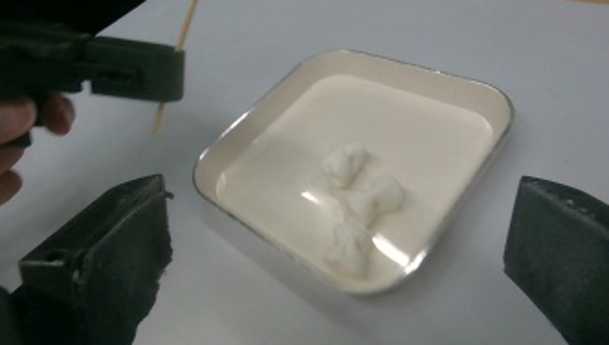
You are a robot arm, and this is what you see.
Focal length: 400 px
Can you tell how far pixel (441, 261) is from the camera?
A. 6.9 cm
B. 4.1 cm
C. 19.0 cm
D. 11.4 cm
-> C. 19.0 cm
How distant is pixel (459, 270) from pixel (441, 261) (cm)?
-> 0.9 cm
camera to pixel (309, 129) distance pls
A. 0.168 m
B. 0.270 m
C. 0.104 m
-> B. 0.270 m
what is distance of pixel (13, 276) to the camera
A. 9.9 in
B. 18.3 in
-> A. 9.9 in
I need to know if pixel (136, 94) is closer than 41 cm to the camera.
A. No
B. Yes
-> B. Yes
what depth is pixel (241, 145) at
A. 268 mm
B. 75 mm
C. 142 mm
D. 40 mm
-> A. 268 mm
